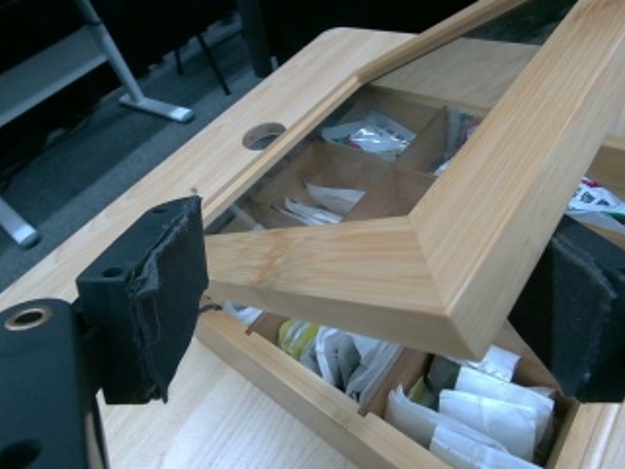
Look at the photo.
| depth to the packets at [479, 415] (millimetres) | 184 |
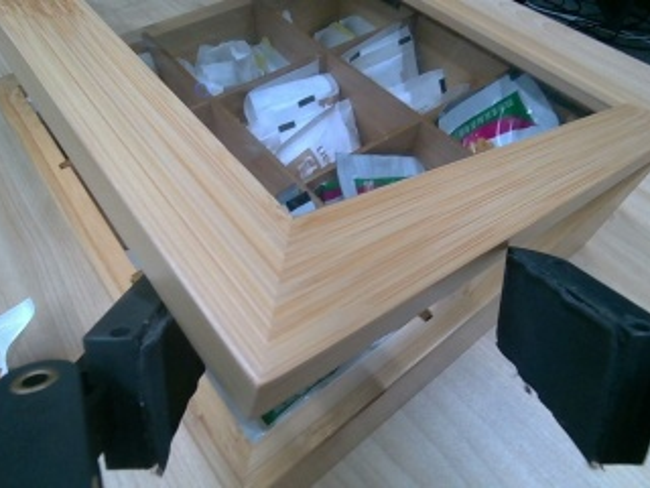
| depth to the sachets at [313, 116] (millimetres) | 221 |
